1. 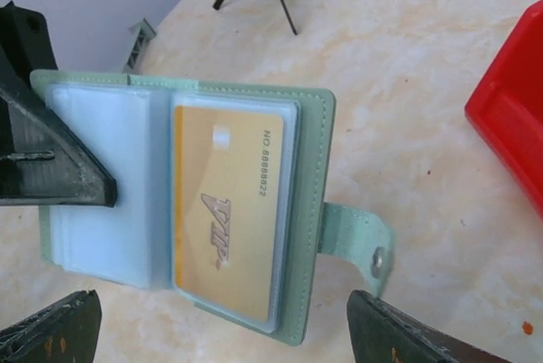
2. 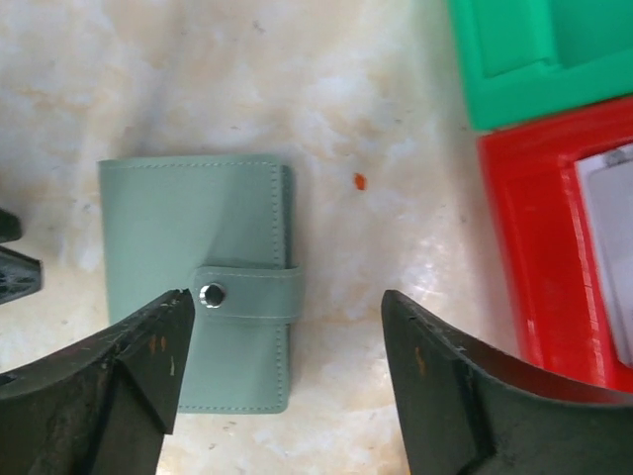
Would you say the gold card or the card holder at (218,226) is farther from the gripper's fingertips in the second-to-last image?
gold card
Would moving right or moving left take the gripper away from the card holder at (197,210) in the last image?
right
